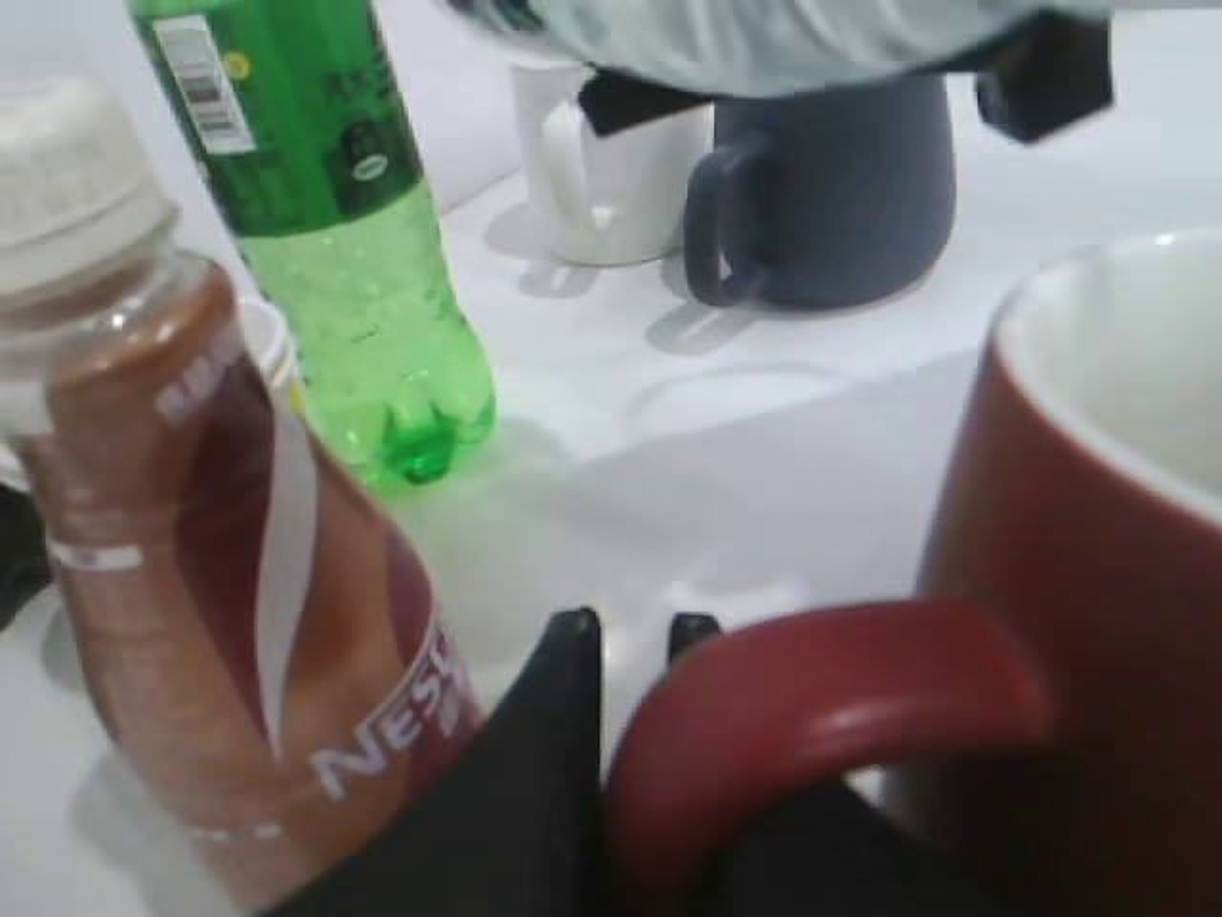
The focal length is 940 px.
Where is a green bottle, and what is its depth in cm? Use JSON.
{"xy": [281, 90], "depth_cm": 23.7}
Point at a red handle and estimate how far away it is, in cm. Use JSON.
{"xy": [783, 705], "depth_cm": 6.6}
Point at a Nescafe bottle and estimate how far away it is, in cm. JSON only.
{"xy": [277, 677], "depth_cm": 14.1}
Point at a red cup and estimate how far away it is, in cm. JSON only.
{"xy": [1041, 696], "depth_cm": 6.6}
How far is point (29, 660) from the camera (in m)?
0.277
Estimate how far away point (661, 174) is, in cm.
39.5
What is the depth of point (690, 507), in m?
0.278
